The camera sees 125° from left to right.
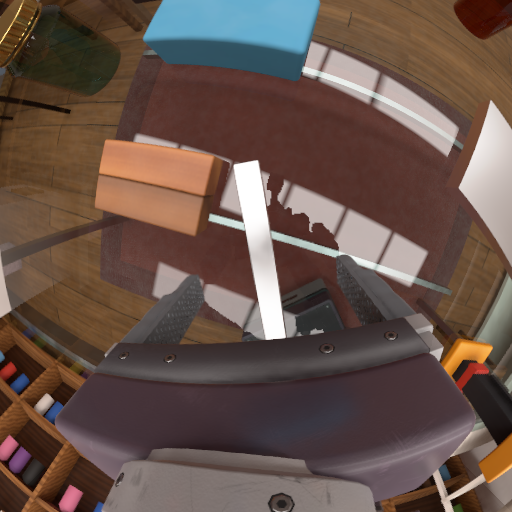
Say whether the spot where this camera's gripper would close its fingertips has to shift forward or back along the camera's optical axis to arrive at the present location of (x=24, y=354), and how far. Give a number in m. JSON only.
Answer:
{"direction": "forward", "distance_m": 1.210}

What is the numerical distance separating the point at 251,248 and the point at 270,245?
1.6 cm

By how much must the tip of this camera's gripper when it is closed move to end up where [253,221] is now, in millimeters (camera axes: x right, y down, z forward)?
(-11, -46, -3)

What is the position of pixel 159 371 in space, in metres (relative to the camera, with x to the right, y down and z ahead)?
(-0.030, 0.036, 0.063)

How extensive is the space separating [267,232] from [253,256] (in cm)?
2.3

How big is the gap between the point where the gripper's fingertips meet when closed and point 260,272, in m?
0.012

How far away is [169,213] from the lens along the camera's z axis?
0.161m

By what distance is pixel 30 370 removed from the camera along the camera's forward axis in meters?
1.297

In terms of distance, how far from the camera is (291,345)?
68mm

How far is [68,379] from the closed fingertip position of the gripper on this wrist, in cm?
232.7

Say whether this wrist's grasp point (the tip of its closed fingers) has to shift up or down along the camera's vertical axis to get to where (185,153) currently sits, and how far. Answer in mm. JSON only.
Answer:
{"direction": "up", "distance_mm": 90}

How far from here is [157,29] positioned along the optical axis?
0.101 metres

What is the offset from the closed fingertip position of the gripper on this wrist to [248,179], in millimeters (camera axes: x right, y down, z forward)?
(-15, -77, -12)

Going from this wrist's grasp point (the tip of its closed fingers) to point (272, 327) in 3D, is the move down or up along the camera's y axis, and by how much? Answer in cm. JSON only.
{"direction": "down", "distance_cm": 4.7}

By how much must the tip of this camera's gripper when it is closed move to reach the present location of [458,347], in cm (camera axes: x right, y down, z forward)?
(24.4, 9.6, 1.4)

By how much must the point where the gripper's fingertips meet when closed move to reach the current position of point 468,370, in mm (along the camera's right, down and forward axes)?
(265, 129, 1)

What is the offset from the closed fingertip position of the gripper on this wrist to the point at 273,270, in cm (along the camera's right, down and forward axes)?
(0.5, -0.7, 0.8)

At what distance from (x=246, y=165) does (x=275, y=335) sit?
15.2cm

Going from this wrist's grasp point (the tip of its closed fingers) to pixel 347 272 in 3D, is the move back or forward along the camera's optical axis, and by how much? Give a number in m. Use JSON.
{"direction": "back", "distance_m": 0.041}

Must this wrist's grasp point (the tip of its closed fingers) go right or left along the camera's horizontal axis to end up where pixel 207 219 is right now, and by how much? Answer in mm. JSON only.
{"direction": "left", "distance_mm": 49}
